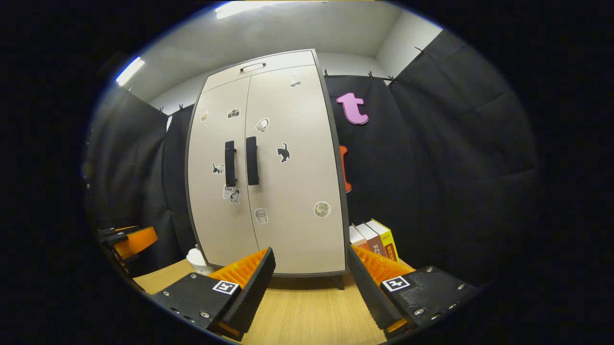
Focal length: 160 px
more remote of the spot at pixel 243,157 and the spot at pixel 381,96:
The spot at pixel 381,96.
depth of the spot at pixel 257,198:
43.0 cm.
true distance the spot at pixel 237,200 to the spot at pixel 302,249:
26.3 cm.
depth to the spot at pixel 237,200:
43.6 cm.
